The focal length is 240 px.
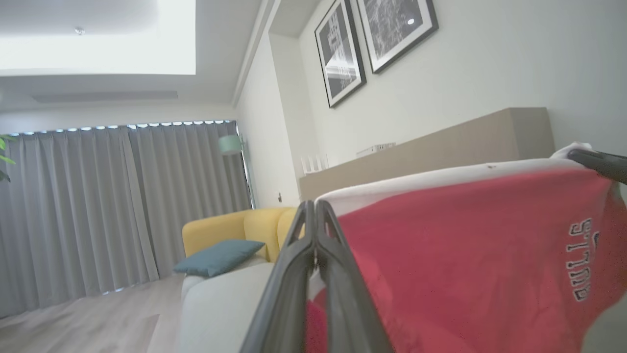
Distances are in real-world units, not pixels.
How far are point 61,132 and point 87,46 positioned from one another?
4.528 ft

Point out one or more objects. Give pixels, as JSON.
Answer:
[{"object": "white band", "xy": [440, 179]}]

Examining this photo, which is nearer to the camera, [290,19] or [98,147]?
[290,19]

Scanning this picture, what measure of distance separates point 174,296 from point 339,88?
2.411 metres

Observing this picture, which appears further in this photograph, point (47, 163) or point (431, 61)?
point (47, 163)

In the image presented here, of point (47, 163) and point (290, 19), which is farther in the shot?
point (47, 163)

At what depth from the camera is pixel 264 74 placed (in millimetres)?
2266

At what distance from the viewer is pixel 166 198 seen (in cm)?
326.0

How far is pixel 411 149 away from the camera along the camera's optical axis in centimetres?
93.8

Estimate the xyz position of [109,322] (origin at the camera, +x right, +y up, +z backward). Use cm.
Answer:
(-169.6, -112.3, -190.3)

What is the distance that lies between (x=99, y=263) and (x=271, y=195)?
2.311m

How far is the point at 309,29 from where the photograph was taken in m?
1.959

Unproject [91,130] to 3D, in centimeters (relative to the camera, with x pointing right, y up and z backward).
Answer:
(-284.9, 73.7, -296.6)

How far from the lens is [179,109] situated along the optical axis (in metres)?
3.441

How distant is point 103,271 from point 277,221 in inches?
107.65

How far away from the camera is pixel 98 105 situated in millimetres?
3007

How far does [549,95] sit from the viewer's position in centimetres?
72.4

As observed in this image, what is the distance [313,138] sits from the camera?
6.891ft
